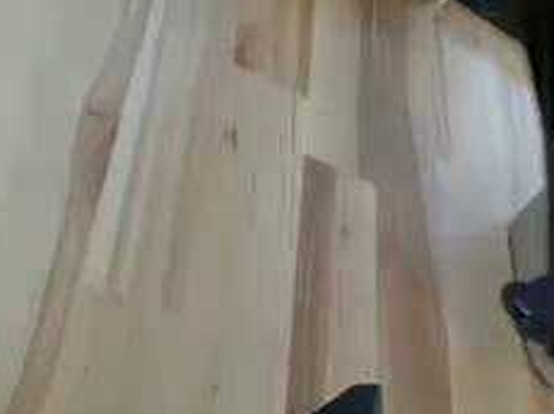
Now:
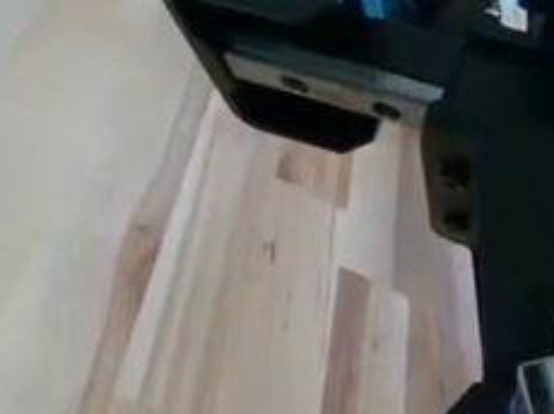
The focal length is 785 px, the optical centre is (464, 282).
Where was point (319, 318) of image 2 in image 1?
[286, 206]
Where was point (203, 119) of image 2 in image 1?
[153, 2]
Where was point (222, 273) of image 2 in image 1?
[184, 159]
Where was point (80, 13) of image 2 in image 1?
out of view
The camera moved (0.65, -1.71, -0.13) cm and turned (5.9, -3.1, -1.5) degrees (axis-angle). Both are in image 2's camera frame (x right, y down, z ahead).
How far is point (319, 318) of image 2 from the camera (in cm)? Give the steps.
Match in image 1: (286, 206)
Lens distortion: small
Corrected for the turn = (286, 206) rotated by (-5.9, 3.1, 1.5) degrees = (332, 283)
Parallax in y = 283 - 318 = -35 px
Pixels from centre = 283 - 282 = 1 px
Depth = (focal length · move down - pixels from centre · move ahead) / parallax = (785 · (-1.71) - 1 · (-0.13)) / (-35) = (-1342.35 - (-0.13)) / (-35) = -1342.22 / (-35) = 38.3 cm
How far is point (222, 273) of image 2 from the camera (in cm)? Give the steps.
Match in image 1: (184, 159)
Lens distortion: small
Corrected for the turn = (184, 159) rotated by (-5.9, 3.1, 1.5) degrees = (236, 236)
Parallax in y = 236 - 273 = -37 px
Pixels from centre = 236 - 282 = -46 px
Depth = (focal length · move down - pixels from centre · move ahead) / parallax = (785 · (-1.71) - (-46) · (-0.13)) / (-37) = (-1342.35 - 5.98) / (-37) = -1348.33 / (-37) = 36.4 cm
